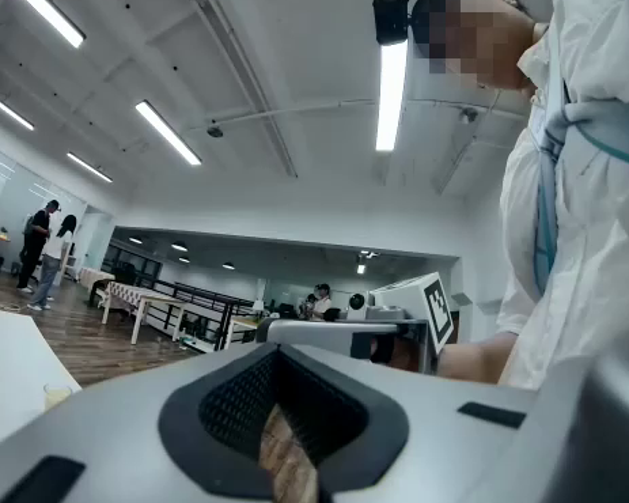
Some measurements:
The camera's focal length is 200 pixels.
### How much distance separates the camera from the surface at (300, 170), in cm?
~348.9 cm.

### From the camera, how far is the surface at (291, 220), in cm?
~340.3 cm.

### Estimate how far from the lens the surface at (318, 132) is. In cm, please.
~269.5 cm.

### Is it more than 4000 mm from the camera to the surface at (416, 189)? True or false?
False.

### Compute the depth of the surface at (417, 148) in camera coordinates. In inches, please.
~104.5 in.

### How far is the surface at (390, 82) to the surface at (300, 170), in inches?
~91.8 in.

